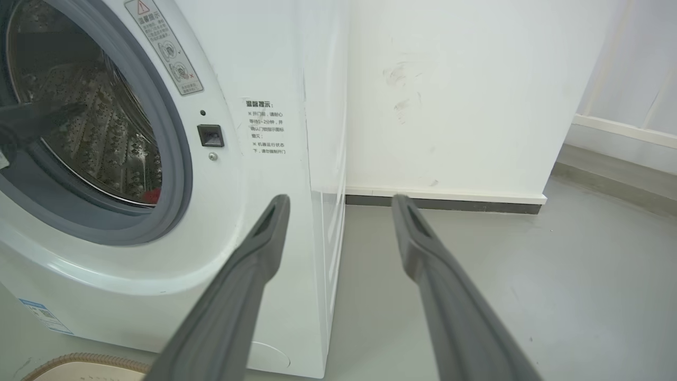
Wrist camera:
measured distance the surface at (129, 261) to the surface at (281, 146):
33 cm.
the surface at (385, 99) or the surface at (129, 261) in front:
The surface at (129, 261).
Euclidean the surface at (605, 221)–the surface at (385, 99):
89 cm.
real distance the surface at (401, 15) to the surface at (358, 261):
68 cm.
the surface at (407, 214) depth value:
10 cm.
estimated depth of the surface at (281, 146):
23 cm.
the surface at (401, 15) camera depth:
68 cm.
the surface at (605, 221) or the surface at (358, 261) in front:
The surface at (358, 261).
